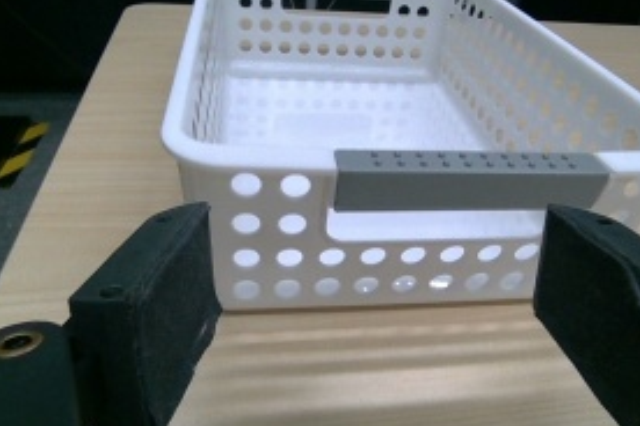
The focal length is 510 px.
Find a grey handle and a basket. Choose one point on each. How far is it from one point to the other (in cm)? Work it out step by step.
Grey handle: at (390, 181), depth ~ 13.3 cm
Basket: at (381, 137), depth ~ 29.9 cm
Gap across the image ~ 3.9 cm
Depth gap = 29.9 - 13.3 = 16.6 cm
Straight-line distance = sqrt(gap across the image**2 + depth gap**2) = sqrt(3.9**2 + 16.6**2) = 17.1 cm
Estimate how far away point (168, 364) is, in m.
0.08
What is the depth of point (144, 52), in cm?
38.2
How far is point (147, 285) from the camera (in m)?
0.07
